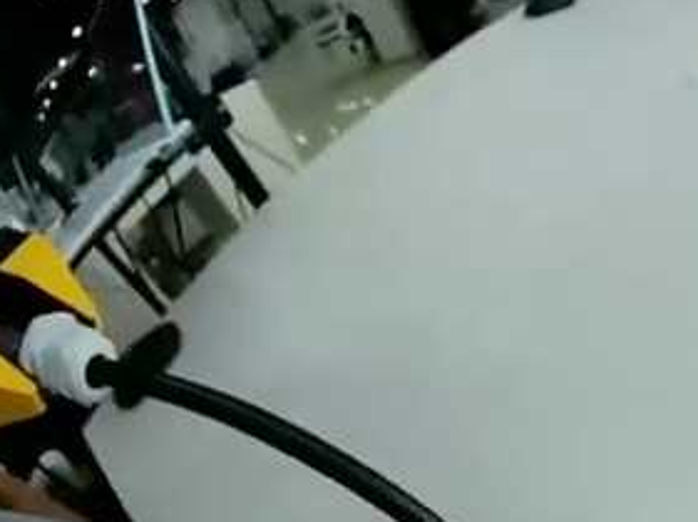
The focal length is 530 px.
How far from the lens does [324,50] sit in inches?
187.13

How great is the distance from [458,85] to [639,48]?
0.244m

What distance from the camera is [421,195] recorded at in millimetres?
478

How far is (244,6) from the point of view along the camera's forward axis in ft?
17.427

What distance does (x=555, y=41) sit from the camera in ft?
2.233

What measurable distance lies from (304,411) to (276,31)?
5.831 meters

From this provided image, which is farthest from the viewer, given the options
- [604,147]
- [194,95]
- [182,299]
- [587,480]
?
[194,95]

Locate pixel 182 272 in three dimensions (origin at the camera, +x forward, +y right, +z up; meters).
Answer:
(2.686, -0.884, -0.024)

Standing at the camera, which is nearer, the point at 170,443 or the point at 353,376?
the point at 353,376

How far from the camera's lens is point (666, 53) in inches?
19.53

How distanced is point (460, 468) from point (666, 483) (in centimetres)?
10.0

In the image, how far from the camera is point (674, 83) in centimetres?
43.2

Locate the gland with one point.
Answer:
[75, 361]

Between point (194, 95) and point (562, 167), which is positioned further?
point (194, 95)

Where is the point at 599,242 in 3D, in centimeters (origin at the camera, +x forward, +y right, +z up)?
(30.6, 15.6, 1.6)

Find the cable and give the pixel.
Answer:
[346, 480]

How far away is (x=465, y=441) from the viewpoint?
0.813ft

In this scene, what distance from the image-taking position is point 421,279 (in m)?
0.375

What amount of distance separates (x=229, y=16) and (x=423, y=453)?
595.1cm
